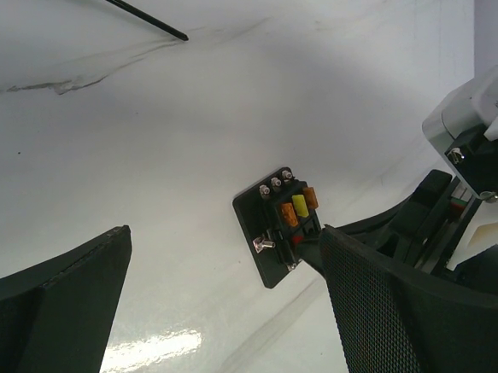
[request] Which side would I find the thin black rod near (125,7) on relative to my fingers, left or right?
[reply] Going by the photo, left.
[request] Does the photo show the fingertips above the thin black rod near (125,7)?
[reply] No.
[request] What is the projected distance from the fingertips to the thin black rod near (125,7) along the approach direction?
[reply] About 13.9 centimetres along the axis.
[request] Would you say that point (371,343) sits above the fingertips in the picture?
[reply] No.
